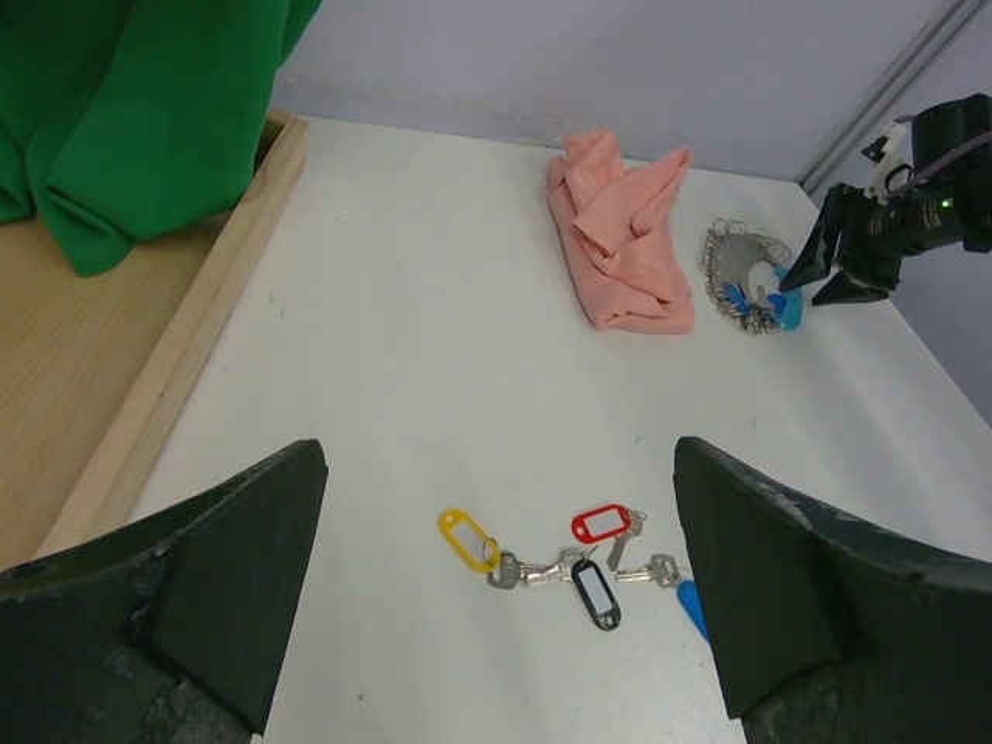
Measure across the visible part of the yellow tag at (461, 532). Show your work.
Actual size ~ 4.9 cm
Edge pixels: (442, 513), (496, 567)
Size in pixels = sqrt((496 - 442)**2 + (567 - 513)**2) = 76 px
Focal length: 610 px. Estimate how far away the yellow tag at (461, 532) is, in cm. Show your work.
Depth = focal length * actual size / size in pixels = 610 * 4.9 / 76 = 39.3 cm
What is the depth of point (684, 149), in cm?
64.8
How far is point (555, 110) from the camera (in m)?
0.706
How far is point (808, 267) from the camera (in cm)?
64.4
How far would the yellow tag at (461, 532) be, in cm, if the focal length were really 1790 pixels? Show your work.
Depth = focal length * actual size / size in pixels = 1790 * 4.9 / 76 = 115.4 cm
